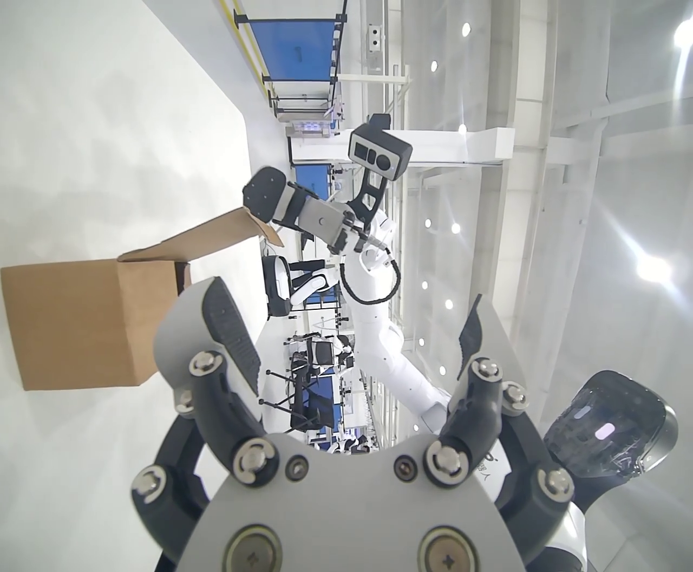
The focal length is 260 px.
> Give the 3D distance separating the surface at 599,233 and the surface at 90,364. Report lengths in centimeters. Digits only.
499.0
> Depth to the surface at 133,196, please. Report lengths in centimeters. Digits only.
26.2
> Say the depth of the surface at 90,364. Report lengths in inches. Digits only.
5.7
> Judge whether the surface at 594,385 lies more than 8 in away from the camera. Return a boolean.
True
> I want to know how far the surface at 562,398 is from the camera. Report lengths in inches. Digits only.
159.6
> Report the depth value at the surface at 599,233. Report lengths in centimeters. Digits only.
346.5
